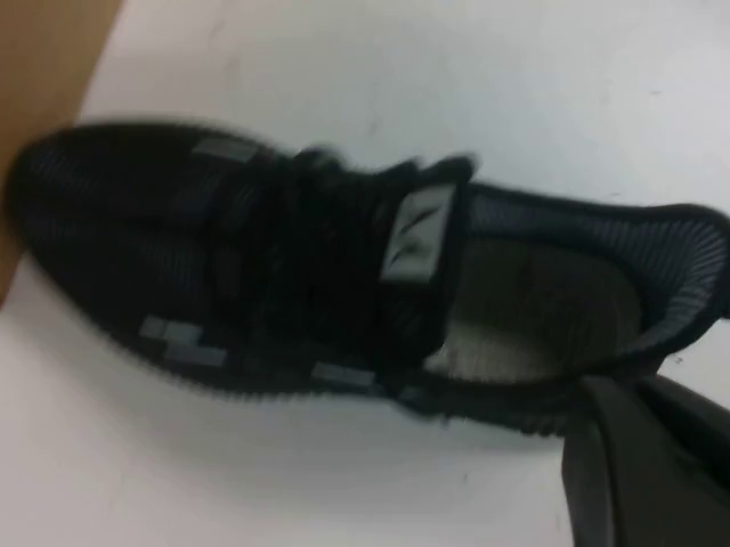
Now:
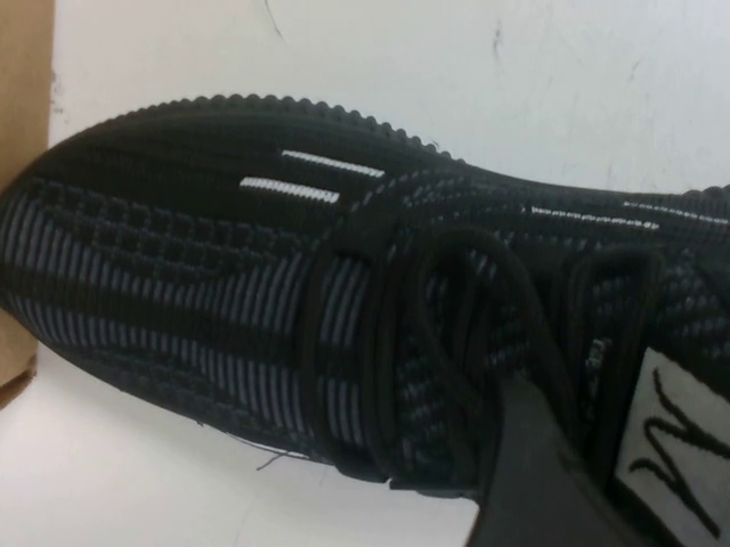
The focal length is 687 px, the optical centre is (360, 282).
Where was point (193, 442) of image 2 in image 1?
[105, 381]
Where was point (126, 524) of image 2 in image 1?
[29, 451]
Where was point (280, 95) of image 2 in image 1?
[224, 130]
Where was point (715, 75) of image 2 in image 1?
[504, 154]
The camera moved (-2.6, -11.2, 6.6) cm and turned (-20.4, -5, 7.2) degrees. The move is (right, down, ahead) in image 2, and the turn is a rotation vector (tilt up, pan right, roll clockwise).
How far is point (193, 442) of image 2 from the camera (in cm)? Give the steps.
In image 1: (105, 381)
Lens distortion: small
Corrected for the turn = (105, 381) rotated by (20.4, 5, -7.2) degrees = (169, 162)
Shift in y = 162 - 442 = -280 px
Pixels from centre = 162 - 282 = -120 px
Depth = (focal length * move down - pixels from centre * move ahead) / shift = (687 * (-11.2) - (-120) * 6.6) / (-280) = (-7694.4 - (-792)) / (-280) = -6902.4 / (-280) = 24.7 cm
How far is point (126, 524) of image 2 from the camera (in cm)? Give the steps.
In image 1: (29, 451)
Lens distortion: small
Corrected for the turn = (29, 451) rotated by (20.4, 5, -7.2) degrees = (116, 236)
Shift in y = 236 - 524 = -288 px
Pixels from centre = 236 - 282 = -46 px
Depth = (focal length * move down - pixels from centre * move ahead) / shift = (687 * (-11.2) - (-46) * 6.6) / (-288) = (-7694.4 - (-303.6)) / (-288) = -7390.8 / (-288) = 25.7 cm
